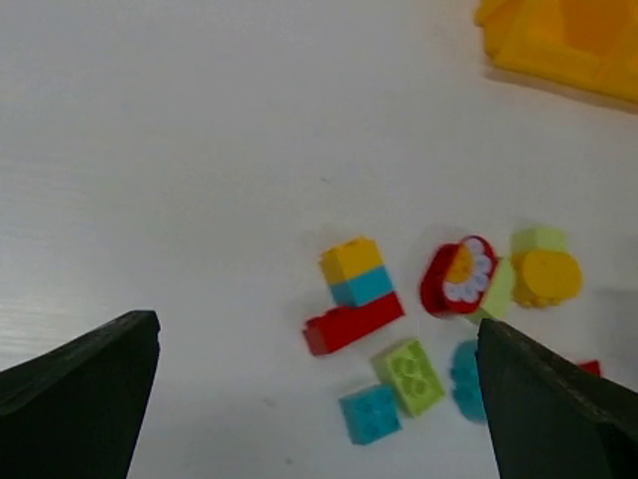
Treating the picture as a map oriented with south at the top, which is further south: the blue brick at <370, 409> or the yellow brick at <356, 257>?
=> the yellow brick
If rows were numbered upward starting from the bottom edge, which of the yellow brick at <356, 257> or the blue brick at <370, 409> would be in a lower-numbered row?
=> the blue brick
